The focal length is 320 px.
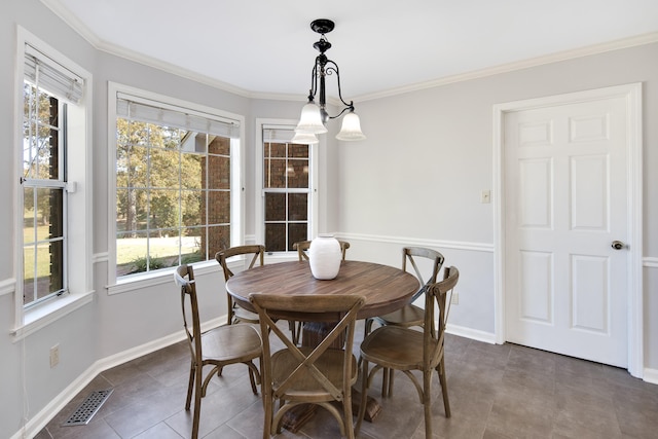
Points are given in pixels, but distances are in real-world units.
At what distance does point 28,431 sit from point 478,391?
105 inches

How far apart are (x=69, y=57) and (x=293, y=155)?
6.87ft

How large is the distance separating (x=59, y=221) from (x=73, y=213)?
0.32ft

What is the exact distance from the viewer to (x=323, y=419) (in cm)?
185

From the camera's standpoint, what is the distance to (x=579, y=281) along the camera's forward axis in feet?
8.59

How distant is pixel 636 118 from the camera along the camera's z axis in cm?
232

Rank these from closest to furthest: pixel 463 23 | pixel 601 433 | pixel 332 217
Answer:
pixel 601 433, pixel 463 23, pixel 332 217

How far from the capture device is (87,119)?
7.37 feet

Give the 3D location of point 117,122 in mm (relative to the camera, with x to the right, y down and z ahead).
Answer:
(-1719, -786, 2584)

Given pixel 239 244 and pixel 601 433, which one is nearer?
pixel 601 433

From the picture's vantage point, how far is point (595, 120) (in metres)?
2.52

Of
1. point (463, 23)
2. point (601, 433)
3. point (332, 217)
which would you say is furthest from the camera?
point (332, 217)

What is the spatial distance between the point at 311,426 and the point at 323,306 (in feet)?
3.16

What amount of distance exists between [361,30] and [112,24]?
1685 millimetres

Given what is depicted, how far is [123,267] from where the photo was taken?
8.77 feet

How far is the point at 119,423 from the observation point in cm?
182

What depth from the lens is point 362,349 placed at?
5.89 ft

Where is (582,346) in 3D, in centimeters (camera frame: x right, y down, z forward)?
(208, 105, 261)

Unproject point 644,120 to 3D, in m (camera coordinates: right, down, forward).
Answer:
(2.30, -0.72, 2.31)

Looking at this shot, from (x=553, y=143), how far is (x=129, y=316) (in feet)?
12.5

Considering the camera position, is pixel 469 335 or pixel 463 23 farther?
pixel 469 335

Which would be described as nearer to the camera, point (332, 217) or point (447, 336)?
point (447, 336)

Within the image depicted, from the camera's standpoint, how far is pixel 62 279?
2.21 meters
